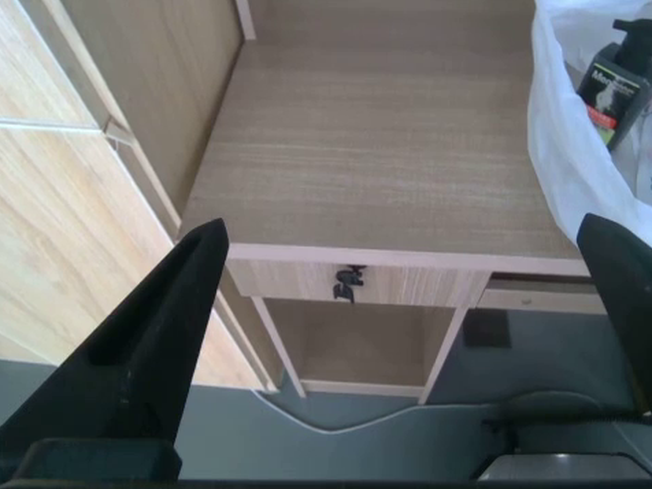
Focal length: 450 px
what depth is point (585,200) at
Answer: 37.4 cm
distance point (433,202) and point (432,23)
Answer: 32.6 cm
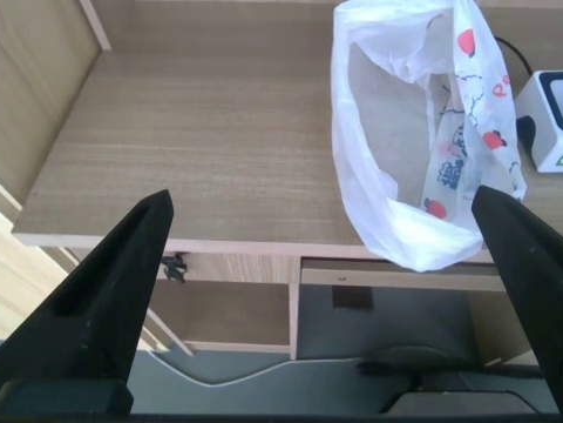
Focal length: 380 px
what depth is point (555,296) at
Answer: 8.9 cm
distance point (207,377) and point (479,62)
Answer: 92.4 cm
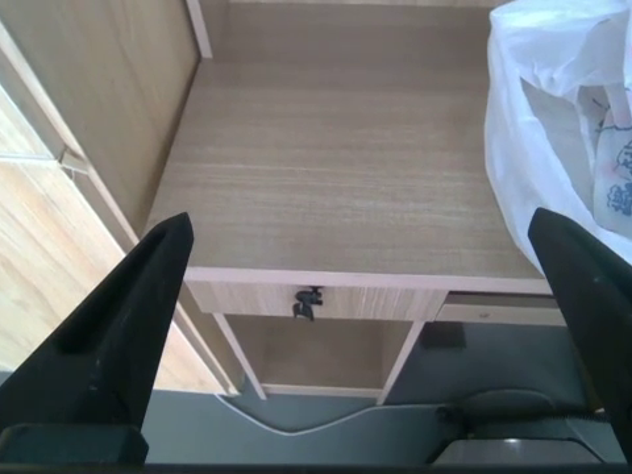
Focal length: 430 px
what depth is point (454,157) at
Answer: 50.0 cm
distance point (605,98) and point (454,157)
Answer: 19.7 cm
